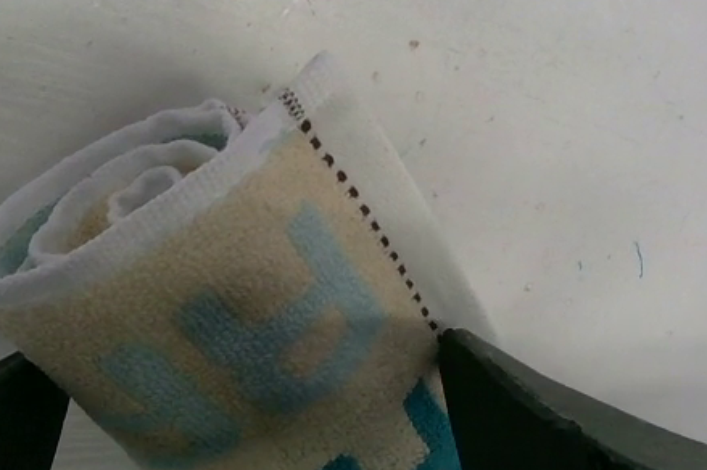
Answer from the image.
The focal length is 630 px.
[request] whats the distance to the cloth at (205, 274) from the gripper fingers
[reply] My estimate: 4.1 cm.
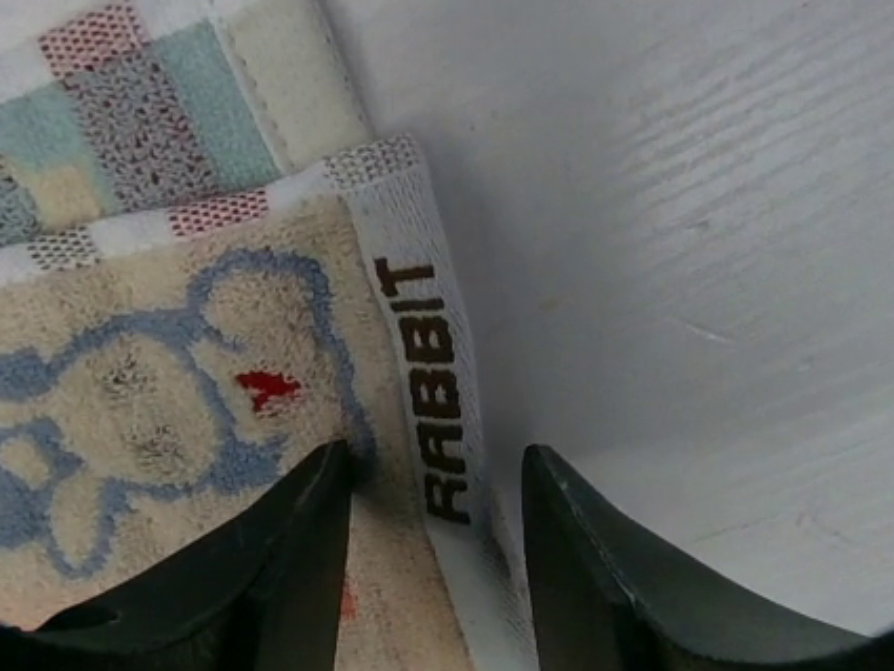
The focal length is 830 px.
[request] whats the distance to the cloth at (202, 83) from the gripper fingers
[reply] My estimate: 7.4 cm.
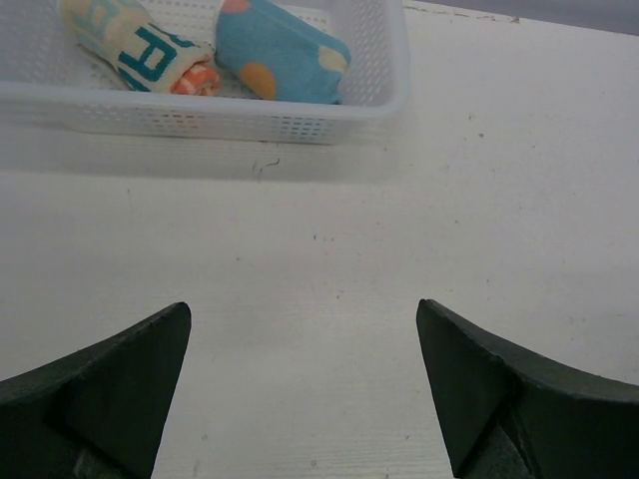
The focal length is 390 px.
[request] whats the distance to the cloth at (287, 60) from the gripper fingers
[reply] My estimate: 29.9 cm.
